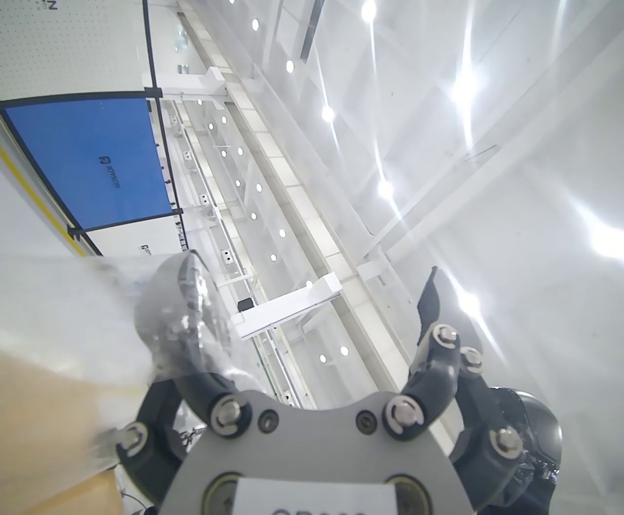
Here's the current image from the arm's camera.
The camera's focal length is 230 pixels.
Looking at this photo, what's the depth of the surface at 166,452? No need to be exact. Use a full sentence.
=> From the lens, the surface at 166,452 is about 0.07 m away.
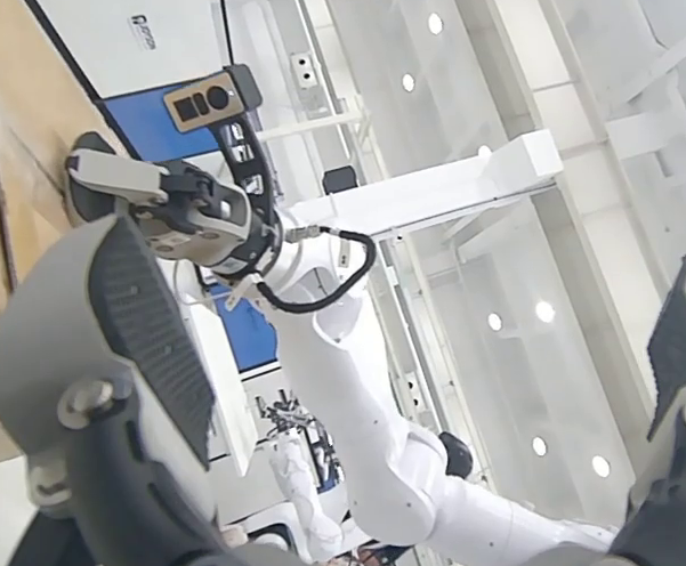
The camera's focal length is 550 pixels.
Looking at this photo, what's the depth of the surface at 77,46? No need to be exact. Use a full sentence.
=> From the lens, the surface at 77,46 is about 3.50 m away.
